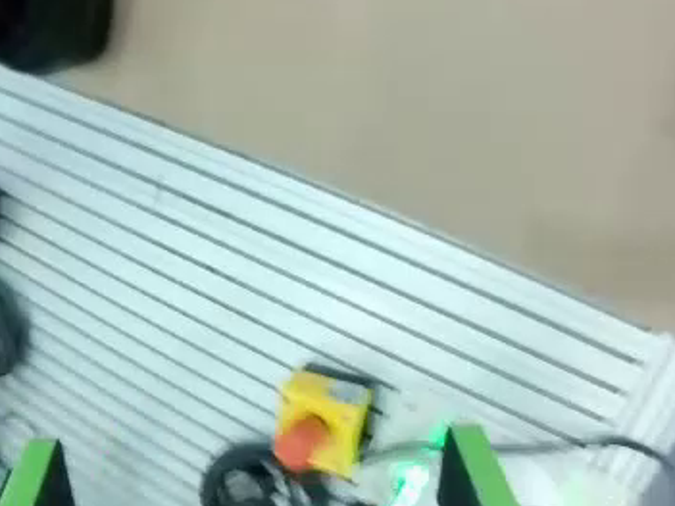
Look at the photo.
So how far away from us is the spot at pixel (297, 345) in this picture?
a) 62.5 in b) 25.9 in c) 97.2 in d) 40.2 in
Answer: b)
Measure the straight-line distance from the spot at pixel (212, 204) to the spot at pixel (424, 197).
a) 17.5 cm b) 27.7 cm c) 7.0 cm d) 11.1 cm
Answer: b)
